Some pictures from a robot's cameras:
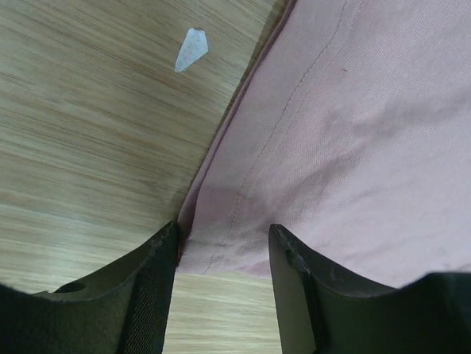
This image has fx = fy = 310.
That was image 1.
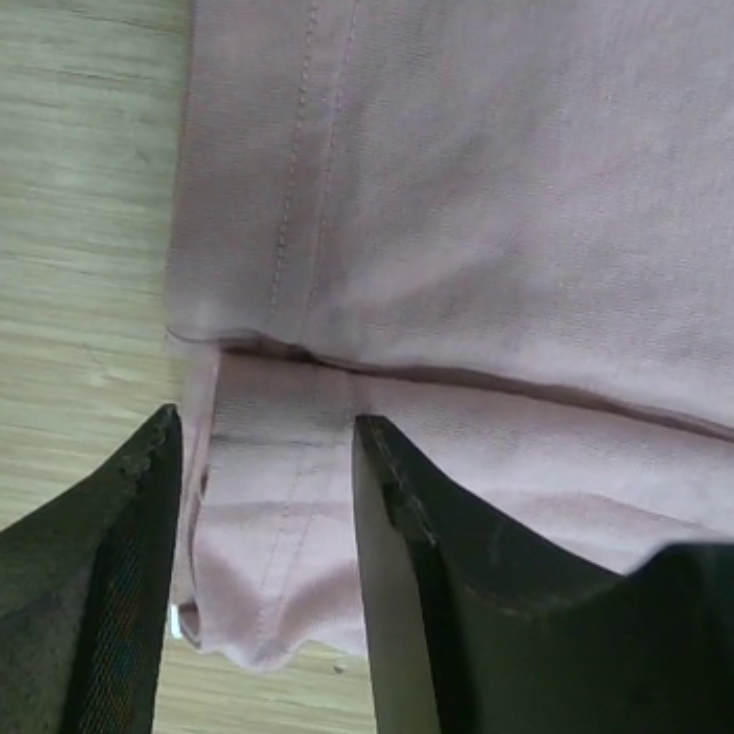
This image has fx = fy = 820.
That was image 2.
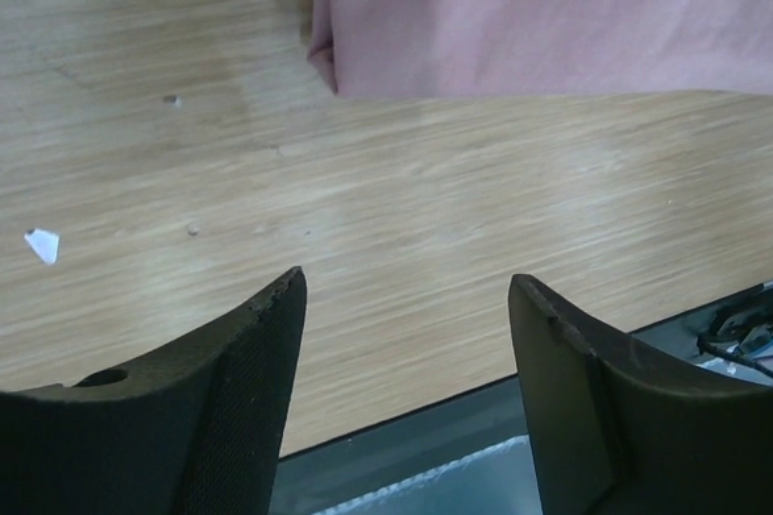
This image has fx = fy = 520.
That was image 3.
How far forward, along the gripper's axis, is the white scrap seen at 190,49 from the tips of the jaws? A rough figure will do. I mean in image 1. 3 centimetres.
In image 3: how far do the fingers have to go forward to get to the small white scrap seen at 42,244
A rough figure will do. 2 centimetres.
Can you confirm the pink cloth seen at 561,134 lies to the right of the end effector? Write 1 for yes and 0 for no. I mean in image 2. 1
